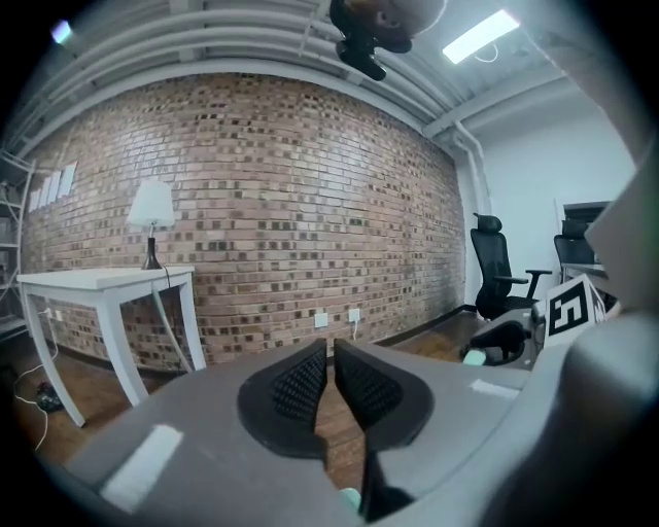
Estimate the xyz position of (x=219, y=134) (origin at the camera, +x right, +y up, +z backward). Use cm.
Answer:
(-69.7, 82.8, -69.7)

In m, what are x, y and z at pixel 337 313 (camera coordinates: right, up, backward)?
(0.060, -0.349, -1.039)

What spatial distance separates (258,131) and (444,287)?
232.3cm

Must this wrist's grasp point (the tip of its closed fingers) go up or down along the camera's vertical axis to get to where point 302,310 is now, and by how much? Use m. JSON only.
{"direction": "down", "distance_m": 0.245}

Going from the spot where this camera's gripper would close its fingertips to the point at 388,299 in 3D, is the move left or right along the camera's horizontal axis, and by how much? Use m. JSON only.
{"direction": "right", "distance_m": 0.491}

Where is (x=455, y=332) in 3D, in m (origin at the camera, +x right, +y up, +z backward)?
(1.341, -0.742, -1.284)

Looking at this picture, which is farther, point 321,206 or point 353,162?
point 353,162

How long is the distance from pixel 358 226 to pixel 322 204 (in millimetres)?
308

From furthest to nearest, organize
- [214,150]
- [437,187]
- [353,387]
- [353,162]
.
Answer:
[437,187] → [353,162] → [214,150] → [353,387]

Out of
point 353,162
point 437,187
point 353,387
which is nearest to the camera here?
point 353,387

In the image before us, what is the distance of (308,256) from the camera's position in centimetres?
95.6

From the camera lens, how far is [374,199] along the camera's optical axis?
1.148 metres

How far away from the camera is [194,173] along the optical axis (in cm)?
66.5

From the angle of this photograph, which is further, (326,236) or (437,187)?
(437,187)

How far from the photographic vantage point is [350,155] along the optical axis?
1.062 m

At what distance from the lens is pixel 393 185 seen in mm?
1236

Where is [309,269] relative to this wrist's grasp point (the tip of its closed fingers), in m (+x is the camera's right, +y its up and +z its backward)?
(-0.127, 0.015, -0.849)

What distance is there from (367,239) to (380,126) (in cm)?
120.3

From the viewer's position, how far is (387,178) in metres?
1.208

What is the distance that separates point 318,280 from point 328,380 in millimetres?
667

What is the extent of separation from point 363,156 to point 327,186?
1.546 ft

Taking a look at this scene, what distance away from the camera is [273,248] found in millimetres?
872

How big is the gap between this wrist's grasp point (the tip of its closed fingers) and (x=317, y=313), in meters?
0.920

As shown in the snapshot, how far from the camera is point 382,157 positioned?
3.903 ft

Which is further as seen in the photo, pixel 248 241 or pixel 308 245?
pixel 308 245

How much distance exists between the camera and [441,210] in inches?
61.12

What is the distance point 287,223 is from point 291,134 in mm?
662
